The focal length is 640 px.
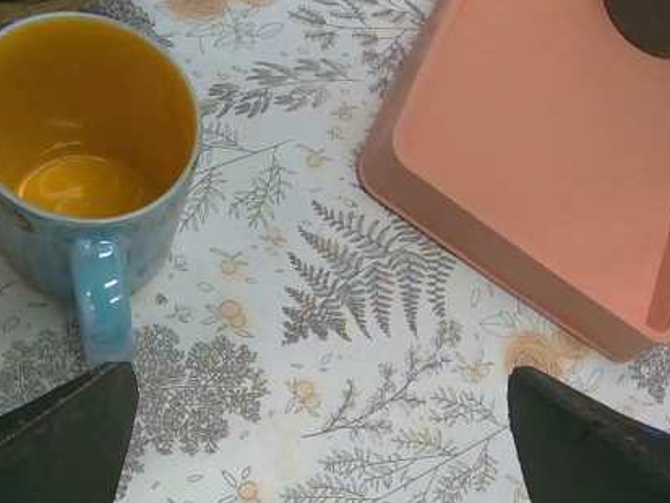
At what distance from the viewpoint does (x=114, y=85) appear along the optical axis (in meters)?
0.27

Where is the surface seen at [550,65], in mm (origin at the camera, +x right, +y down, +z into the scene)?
(155, -133, 470)

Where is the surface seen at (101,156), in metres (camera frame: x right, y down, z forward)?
(-0.119, -0.048, 0.326)

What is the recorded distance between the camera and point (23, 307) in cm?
30.9

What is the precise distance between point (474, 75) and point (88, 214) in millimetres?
269

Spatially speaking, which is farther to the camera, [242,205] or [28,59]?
[242,205]

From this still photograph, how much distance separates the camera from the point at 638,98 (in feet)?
1.61

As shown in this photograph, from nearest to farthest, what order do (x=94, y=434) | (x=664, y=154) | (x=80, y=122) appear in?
(x=94, y=434) → (x=80, y=122) → (x=664, y=154)

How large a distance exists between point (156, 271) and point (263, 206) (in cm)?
7.6

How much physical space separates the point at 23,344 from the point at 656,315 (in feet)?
1.26

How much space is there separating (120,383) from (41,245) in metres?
0.13

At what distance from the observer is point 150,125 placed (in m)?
0.29

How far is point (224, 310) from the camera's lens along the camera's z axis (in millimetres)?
343

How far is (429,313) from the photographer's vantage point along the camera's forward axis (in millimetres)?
387

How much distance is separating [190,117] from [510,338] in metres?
0.25

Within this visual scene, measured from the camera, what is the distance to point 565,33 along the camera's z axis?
486 millimetres

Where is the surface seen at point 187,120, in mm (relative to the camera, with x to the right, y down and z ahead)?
(-58, -51, 255)

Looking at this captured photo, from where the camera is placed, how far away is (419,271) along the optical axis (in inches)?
15.51

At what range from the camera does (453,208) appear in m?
0.38

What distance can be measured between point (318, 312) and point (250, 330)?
42 millimetres

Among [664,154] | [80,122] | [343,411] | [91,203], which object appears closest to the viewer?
[80,122]

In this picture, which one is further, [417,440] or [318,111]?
[318,111]

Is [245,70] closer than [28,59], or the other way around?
[28,59]
